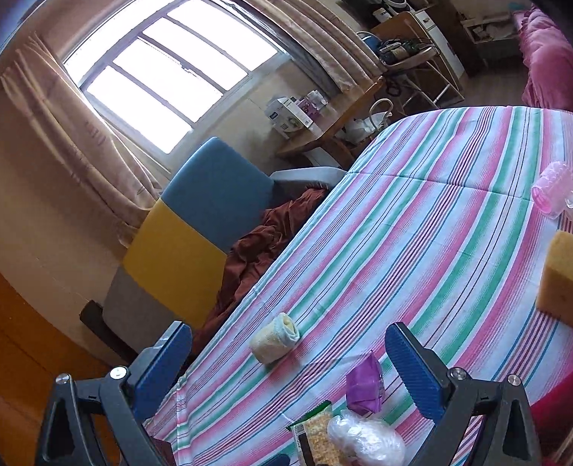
From where the picture was taken, the spot at (362, 368) is about 165 mm away.
Of the two, the spot at (247, 213) and the spot at (370, 208), the one nearest the camera is the spot at (370, 208).
Straight-line distance, the spot at (247, 213) to the spot at (276, 190): 160 mm.
Looking at the spot at (276, 190) and the spot at (213, 123), the camera sits closer to the spot at (276, 190).
